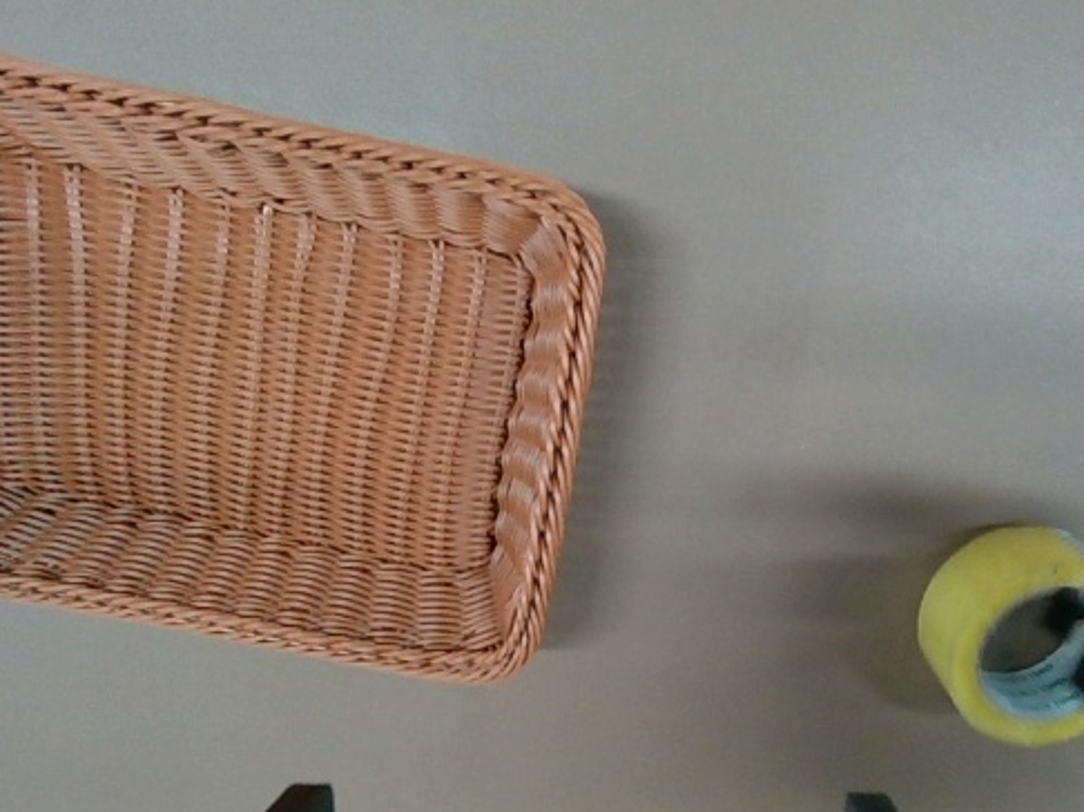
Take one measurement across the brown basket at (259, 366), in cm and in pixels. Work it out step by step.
Real size ≈ 24.3 cm
Opposite edges: (178, 624), (275, 121)
Size in pixels = √((275 - 178)² + (624 - 121)²) = 512 px
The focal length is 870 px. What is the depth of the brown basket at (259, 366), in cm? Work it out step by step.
Distance = focal length × real size / size in pixels = 870 × 24.3 / 512 = 41.3 cm
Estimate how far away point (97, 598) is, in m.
0.424
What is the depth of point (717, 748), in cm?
52.1
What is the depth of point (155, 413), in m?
0.453
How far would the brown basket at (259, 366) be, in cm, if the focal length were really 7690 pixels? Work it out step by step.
Distance = focal length × real size / size in pixels = 7690 × 24.3 / 512 = 365.0 cm
